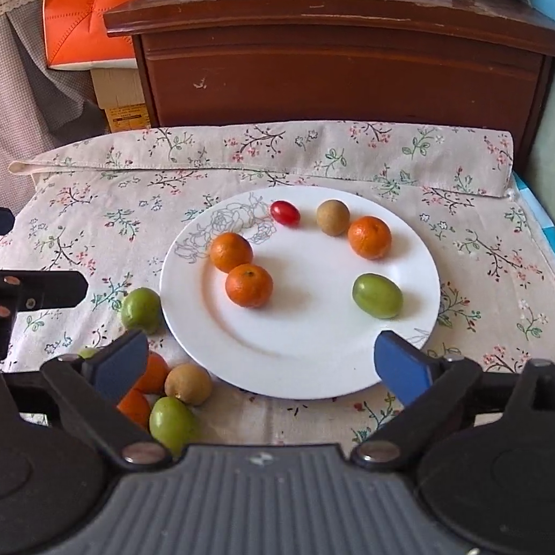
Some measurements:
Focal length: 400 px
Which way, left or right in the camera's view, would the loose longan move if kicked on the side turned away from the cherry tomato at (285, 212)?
right
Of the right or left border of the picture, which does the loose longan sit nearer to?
left
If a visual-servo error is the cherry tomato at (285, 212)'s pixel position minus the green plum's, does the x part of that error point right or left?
left
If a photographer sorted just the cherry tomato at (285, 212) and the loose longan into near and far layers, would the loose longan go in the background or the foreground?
the foreground
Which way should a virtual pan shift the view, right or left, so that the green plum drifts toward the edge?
left
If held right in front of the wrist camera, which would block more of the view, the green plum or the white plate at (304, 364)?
the white plate
